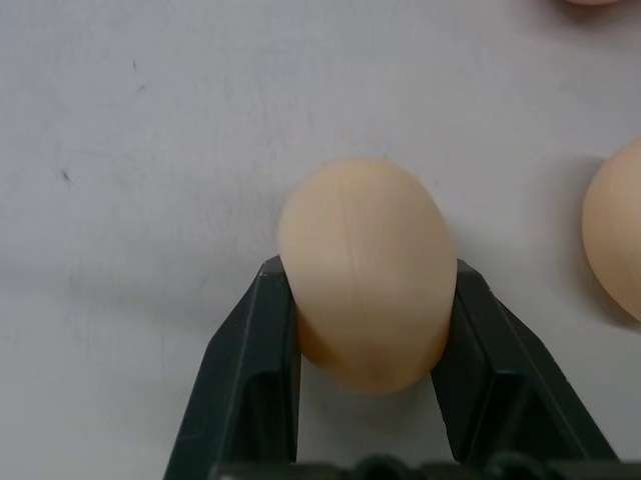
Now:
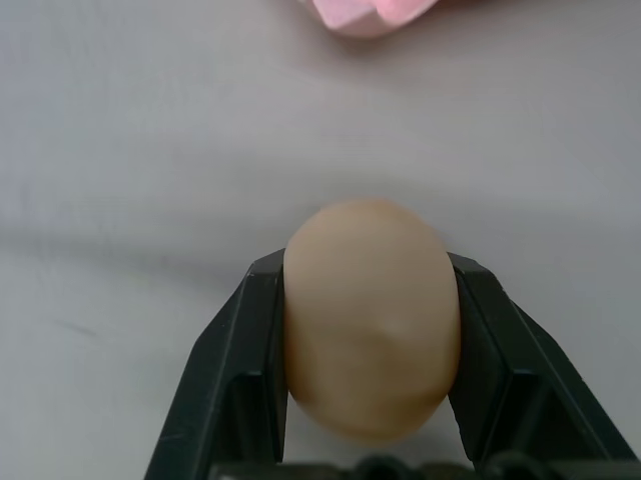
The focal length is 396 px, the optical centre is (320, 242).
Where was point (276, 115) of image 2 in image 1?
[511, 66]
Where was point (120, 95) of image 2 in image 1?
[373, 43]
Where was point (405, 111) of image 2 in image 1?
[626, 69]
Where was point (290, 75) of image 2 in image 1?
[519, 34]
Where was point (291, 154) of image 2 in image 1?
[530, 98]
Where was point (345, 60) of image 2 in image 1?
[566, 24]
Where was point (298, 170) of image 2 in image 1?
[538, 111]
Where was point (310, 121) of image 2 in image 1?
[542, 73]
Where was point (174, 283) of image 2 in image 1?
[443, 195]
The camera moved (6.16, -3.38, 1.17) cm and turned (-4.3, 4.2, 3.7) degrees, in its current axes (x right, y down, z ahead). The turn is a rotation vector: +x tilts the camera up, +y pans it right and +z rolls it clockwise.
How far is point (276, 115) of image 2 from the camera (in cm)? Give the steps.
In image 1: (511, 66)
Lens distortion: small
Corrected for the turn = (511, 66) rotated by (4.3, -4.2, -3.7) degrees = (470, 24)
Disparity in x = 470 - 276 = 194 px
Pixels from centre = 470 - 320 = 150 px
Depth = (focal length · move right - pixels from centre · move ahead) / disparity = (396 · 6.16 - 150 · 1.17) / 194 = (2439.36 - 175.5) / 194 = 2263.86 / 194 = 11.7 cm
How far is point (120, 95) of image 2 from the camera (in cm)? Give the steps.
In image 1: (373, 43)
Lens distortion: small
Corrected for the turn = (373, 43) rotated by (4.3, -4.2, -3.7) degrees = (331, 3)
Disparity in x = 331 - 120 = 211 px
Pixels from centre = 331 - 320 = 11 px
Depth = (focal length · move right - pixels from centre · move ahead) / disparity = (396 · 6.16 - 11 · 1.17) / 211 = (2439.36 - 12.87) / 211 = 2426.49 / 211 = 11.5 cm
